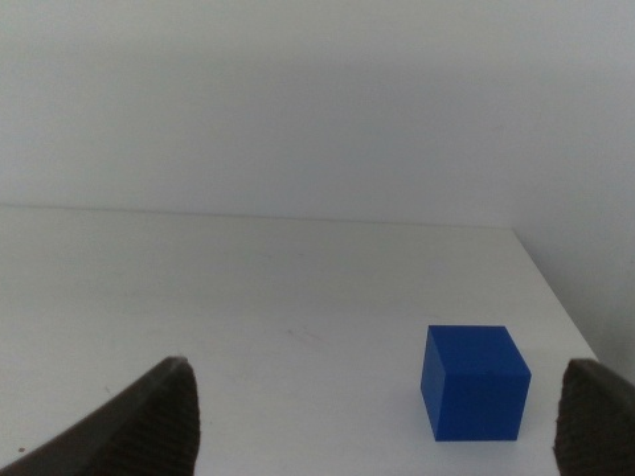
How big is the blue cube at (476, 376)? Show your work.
Real size ≈ 6.8 cm
Edges: (476, 325), (476, 440)
Size in the image = 440 - 325 = 115 px
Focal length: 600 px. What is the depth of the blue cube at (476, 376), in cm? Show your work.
Distance = focal length * real size / size in the image = 600 * 6.8 / 115 = 35.5 cm
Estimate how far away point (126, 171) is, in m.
0.634
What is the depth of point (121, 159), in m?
0.629
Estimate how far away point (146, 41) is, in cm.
57.9
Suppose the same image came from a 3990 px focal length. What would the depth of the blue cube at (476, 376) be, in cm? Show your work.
Distance = focal length * real size / size in the image = 3990 * 6.8 / 115 = 235.9 cm
